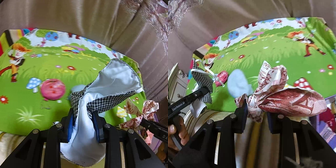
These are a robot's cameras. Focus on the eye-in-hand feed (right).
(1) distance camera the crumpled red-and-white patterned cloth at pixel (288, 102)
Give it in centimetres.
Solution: 8.2cm
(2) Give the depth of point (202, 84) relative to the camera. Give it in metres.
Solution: 0.164m
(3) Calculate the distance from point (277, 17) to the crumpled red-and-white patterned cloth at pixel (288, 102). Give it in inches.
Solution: 26.0in
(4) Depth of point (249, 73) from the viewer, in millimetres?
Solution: 296mm
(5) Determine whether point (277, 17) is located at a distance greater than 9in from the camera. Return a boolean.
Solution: True
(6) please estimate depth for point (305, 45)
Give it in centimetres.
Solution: 27.1cm
